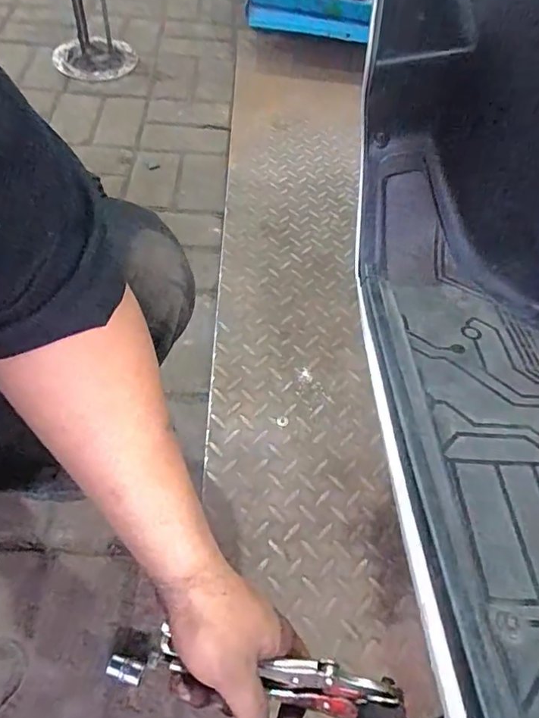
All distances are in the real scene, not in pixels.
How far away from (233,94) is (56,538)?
1.127 meters

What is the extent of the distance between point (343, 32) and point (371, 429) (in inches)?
42.17

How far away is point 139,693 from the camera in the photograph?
1.872ft

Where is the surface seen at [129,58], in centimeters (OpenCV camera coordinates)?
(-38.1, -82.0, 131.8)

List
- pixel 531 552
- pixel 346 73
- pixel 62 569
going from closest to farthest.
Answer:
pixel 531 552 → pixel 62 569 → pixel 346 73

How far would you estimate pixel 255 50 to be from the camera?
4.713 feet

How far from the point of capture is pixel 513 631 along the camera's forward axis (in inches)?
10.27

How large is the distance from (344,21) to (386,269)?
1.110 m

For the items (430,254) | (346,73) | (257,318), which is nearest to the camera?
(430,254)

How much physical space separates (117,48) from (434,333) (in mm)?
1362

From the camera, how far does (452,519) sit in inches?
11.82

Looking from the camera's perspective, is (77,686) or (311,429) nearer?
(77,686)

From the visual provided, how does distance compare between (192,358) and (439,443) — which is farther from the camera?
(192,358)

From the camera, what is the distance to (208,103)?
1235 millimetres

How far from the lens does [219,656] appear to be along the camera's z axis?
325mm

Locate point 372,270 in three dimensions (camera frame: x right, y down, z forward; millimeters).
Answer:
(96, -83, 456)

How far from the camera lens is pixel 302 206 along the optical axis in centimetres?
102.7

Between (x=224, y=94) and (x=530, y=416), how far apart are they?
121.1 cm

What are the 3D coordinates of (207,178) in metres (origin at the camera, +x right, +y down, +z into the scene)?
(-0.134, -0.394, 1.063)

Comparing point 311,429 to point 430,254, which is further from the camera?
point 311,429

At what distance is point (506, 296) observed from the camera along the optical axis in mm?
438

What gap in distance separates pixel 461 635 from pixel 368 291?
0.275m

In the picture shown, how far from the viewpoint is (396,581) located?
0.642 meters
